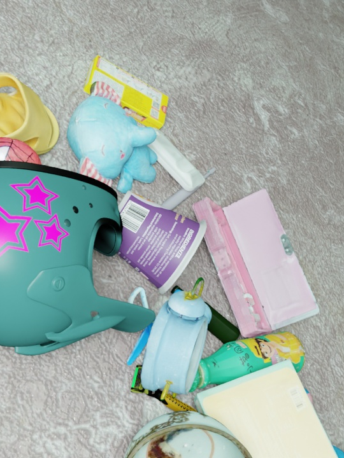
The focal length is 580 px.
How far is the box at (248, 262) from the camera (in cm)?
93.6
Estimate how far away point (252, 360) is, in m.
0.822
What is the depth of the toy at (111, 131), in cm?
90.7
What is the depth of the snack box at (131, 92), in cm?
102.2
